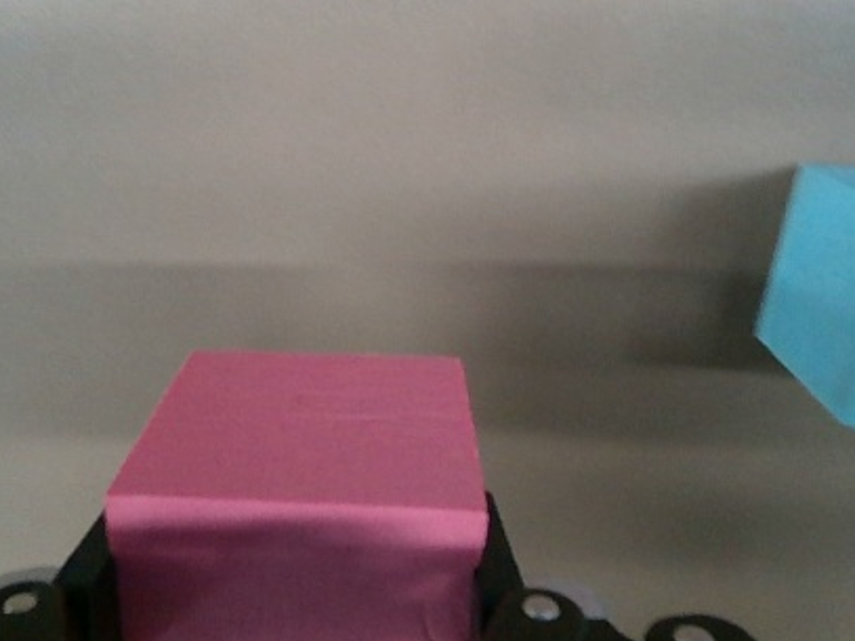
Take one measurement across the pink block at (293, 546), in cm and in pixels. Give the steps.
Physical size ≈ 5.9 cm
Edge pixels: (112, 546), (482, 546)
Apparent size = 482 - 112 = 370 px
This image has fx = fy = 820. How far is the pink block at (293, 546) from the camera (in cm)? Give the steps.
Distance = focal length * physical size / apparent size = 820 * 5.9 / 370 = 13.1 cm
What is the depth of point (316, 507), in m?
0.124
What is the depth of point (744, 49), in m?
0.249
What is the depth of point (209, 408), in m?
0.152
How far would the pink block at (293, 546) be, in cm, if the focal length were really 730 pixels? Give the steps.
Distance = focal length * physical size / apparent size = 730 * 5.9 / 370 = 11.6 cm
